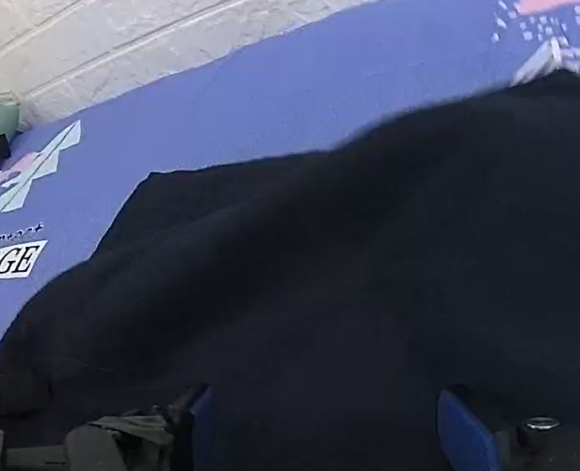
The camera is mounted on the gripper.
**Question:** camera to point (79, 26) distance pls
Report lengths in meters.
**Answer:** Point (79, 26) lies at roughly 0.642 meters from the camera.

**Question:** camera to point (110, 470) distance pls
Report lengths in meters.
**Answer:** Point (110, 470) lies at roughly 0.078 meters from the camera.

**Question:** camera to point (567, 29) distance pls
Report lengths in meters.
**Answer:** Point (567, 29) lies at roughly 0.334 meters from the camera.

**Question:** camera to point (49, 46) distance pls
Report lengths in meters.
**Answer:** Point (49, 46) lies at roughly 0.673 meters from the camera.

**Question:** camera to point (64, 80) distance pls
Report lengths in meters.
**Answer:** Point (64, 80) lies at roughly 0.705 meters from the camera.

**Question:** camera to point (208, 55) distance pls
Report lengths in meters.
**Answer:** Point (208, 55) lies at roughly 0.625 meters from the camera.

